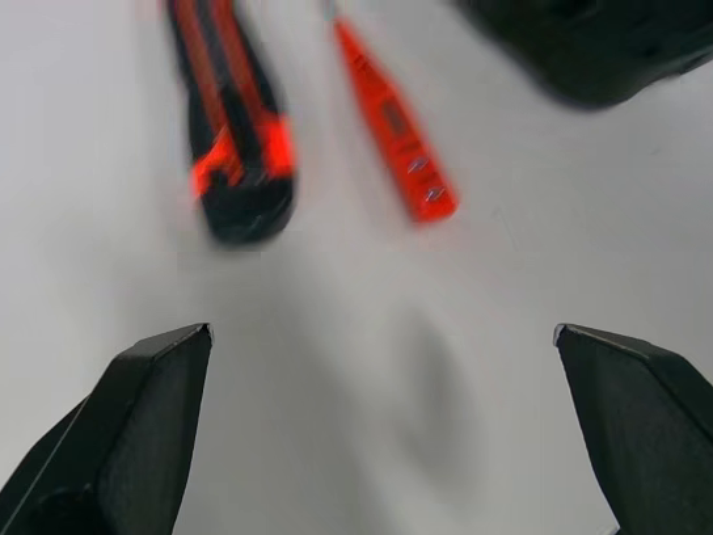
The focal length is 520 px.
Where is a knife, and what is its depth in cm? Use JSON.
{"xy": [233, 130], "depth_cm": 18.1}
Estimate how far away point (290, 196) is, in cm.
18.0
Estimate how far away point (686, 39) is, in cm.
20.9
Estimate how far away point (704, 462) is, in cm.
6.4
